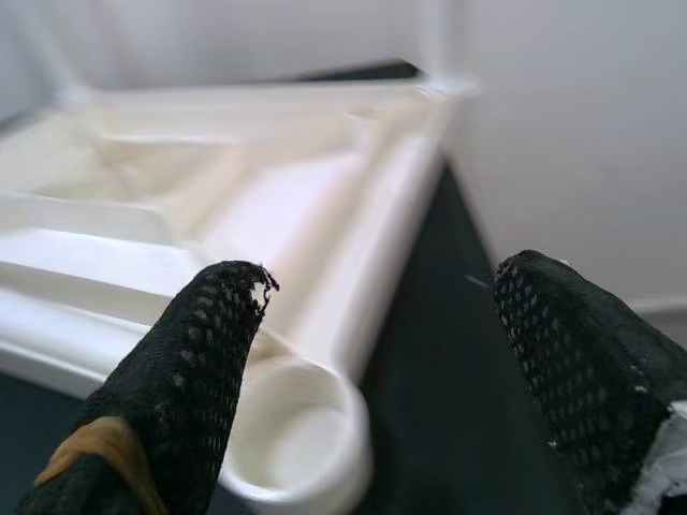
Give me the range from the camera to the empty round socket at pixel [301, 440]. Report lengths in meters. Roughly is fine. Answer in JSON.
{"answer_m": 0.17}
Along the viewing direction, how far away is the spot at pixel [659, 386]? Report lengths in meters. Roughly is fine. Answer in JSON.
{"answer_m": 0.06}
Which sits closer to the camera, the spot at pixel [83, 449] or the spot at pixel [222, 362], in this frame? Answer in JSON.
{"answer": "spot at pixel [83, 449]"}
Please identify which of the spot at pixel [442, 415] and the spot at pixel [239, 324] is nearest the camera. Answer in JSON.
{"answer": "spot at pixel [239, 324]"}
